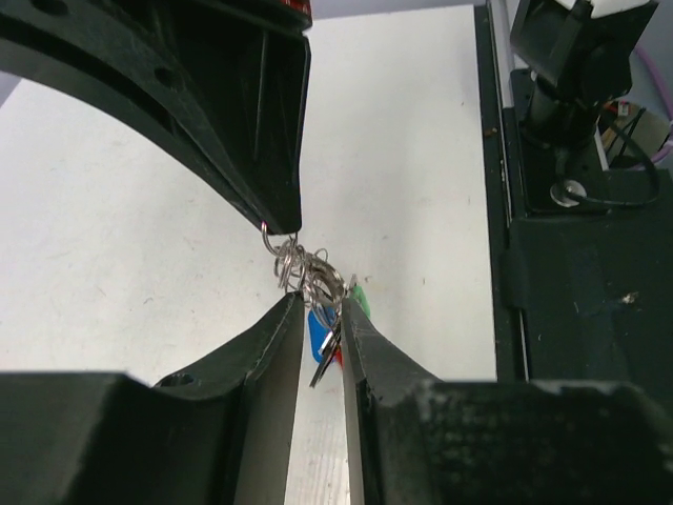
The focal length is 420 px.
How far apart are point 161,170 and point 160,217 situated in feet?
0.234

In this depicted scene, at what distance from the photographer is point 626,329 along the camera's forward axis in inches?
12.24

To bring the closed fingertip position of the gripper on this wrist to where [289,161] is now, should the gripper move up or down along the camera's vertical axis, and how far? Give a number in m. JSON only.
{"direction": "up", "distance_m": 0.058}

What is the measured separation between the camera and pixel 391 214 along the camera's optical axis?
15.90 inches

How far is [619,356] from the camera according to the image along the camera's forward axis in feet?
0.993

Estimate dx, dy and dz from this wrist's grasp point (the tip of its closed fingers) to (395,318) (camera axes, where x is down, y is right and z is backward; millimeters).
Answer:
(34, 57, -200)

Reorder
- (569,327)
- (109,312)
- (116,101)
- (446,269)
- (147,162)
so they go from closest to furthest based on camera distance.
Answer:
(116,101) → (569,327) → (446,269) → (109,312) → (147,162)

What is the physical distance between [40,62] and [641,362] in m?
0.384

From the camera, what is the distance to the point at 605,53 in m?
0.290

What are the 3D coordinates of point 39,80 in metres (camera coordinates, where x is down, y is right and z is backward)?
(-0.058, -0.097, -0.134)

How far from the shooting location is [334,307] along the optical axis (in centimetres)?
16.9

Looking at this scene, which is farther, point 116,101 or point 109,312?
point 109,312

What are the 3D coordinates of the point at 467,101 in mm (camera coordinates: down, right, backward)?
(-174, 149, -461)

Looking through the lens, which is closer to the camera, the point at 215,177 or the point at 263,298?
the point at 215,177

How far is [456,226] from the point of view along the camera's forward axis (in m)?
0.383

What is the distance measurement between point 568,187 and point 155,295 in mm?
402

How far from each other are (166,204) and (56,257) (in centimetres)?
13.4

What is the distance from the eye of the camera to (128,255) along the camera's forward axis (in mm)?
436

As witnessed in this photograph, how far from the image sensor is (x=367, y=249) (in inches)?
15.29

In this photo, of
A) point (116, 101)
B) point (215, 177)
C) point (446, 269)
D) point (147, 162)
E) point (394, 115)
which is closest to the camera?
point (116, 101)

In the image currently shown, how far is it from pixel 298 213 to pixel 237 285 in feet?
0.763

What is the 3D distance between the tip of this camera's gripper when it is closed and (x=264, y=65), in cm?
9.0

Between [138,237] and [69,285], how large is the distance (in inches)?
3.33

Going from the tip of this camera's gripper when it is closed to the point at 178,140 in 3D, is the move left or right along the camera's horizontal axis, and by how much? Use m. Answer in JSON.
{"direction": "left", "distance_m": 0.053}

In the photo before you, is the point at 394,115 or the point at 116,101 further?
the point at 394,115

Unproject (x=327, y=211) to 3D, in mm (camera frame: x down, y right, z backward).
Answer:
(-46, -7, -418)

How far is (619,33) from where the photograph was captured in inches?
11.39
